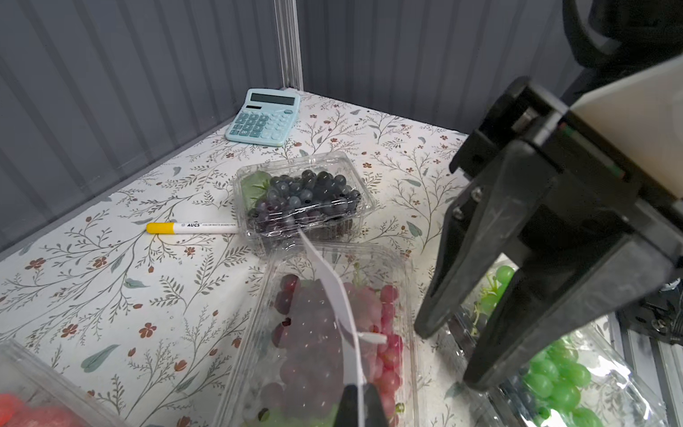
Depth of point (169, 211) from the viewer? -> 469 millimeters.
What depth does the camera see point (479, 357) at? -> 107 millimeters.
Please tell me the depth of point (407, 154) as seen from the camera. -> 588 millimeters.
Camera-wise, point (509, 102) or point (383, 420), which is closer? -> Point (383, 420).
Is point (172, 21) set back farther from the camera than point (312, 214)? Yes or no? -> Yes.
What distance separates point (312, 214) from point (407, 154)? -> 292 millimeters.
